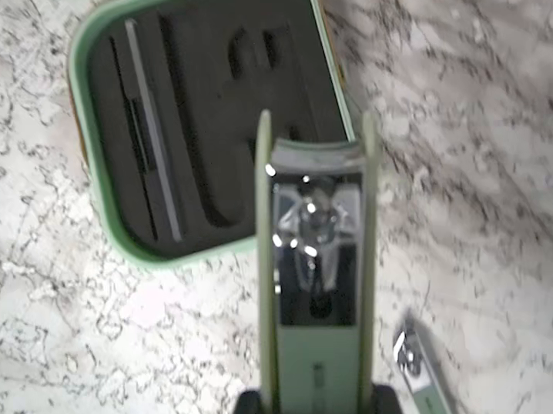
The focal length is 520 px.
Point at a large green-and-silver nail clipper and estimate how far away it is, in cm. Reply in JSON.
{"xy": [315, 181], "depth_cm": 7.9}
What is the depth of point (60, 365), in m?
0.223
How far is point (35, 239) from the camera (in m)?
0.229
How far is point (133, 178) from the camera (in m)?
0.215
